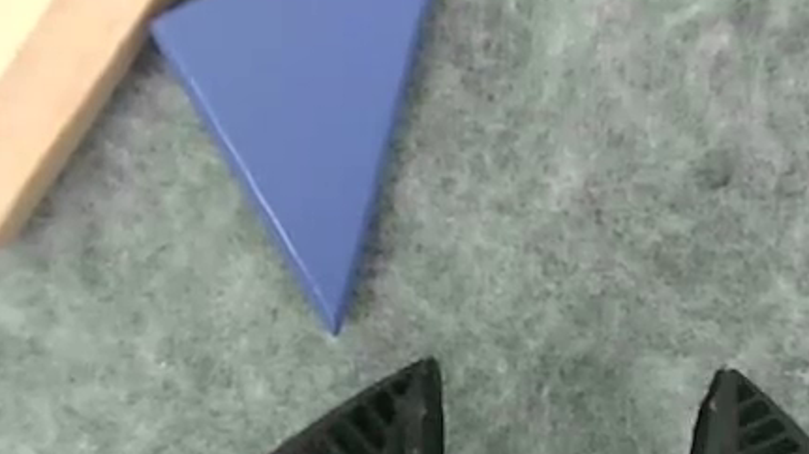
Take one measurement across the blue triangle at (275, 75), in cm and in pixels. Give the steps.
Physical size ≈ 3.2 cm
Endpoints: (159, 45), (399, 108)
Size in pixels = sqrt((399 - 159)^2 + (108 - 45)^2) = 248 px
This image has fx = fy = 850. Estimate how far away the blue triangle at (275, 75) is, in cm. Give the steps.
Distance = focal length * physical size / size in pixels = 850 * 3.2 / 248 = 11.0 cm
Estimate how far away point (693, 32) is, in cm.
13.7
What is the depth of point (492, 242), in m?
0.131
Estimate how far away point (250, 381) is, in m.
0.124
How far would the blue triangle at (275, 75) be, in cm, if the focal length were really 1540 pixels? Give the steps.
Distance = focal length * physical size / size in pixels = 1540 * 3.2 / 248 = 19.9 cm
